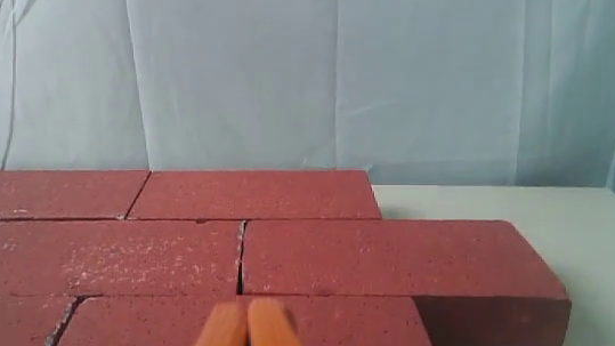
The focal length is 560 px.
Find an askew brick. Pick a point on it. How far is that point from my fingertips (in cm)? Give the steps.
Where the fingertips would meet: pixel (250, 343), depth ≈ 12.0 cm
Askew brick: pixel (486, 292), depth ≈ 40.4 cm
Ahead = object depth − fingertip depth = 40.4 − 12.0 = 28.4 cm
Right of the fingertips ≈ 16.7 cm
Down from the fingertips ≈ 3.9 cm
Total distance = √(ahead² + right² + down²) = √(28.4² + 16.7² + 3.9²) = 33.2 cm
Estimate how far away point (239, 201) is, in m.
0.548
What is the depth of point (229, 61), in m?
0.683
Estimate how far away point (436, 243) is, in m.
0.465
